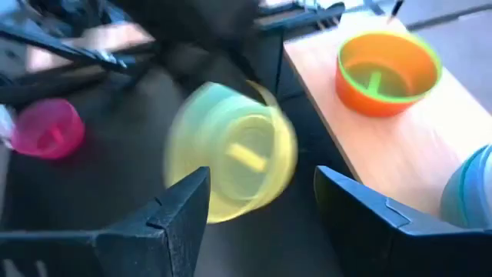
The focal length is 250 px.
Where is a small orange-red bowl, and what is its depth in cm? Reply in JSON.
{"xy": [388, 64], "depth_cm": 34.3}
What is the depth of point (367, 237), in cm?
6.9
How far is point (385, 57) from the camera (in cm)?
34.0
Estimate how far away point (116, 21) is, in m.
0.662
